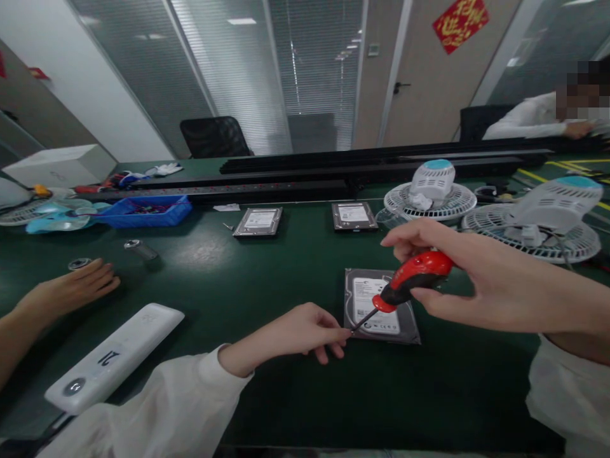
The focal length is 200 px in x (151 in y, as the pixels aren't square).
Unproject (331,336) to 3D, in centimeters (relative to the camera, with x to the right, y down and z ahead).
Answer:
(3.3, 18.1, 24.3)

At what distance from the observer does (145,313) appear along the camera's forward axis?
304 mm

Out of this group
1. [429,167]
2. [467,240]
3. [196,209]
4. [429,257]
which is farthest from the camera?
[196,209]

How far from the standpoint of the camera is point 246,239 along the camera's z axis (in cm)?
49.2

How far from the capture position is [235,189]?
2.101 feet

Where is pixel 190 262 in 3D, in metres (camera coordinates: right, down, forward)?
(-0.245, 0.095, 0.435)

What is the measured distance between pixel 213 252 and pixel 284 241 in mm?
163

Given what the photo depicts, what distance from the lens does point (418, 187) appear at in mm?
462

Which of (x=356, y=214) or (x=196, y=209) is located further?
(x=196, y=209)

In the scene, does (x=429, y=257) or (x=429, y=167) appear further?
(x=429, y=167)

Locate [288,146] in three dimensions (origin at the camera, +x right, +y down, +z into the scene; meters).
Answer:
(-0.217, -1.429, 2.729)

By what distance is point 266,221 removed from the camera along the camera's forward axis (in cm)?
51.3

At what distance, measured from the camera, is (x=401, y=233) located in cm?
15.6

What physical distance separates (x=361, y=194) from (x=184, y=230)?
1.822 ft

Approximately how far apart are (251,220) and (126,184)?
638mm

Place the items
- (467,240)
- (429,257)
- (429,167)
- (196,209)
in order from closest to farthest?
1. (467,240)
2. (429,257)
3. (429,167)
4. (196,209)

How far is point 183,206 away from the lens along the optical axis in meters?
0.60

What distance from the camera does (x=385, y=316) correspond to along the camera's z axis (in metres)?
0.28

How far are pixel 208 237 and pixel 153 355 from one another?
31.6 centimetres

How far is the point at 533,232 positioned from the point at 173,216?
78.2 centimetres

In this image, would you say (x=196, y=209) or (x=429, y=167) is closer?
(x=429, y=167)

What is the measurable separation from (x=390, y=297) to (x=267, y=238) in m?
0.35

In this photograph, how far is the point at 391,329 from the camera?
10.32 inches
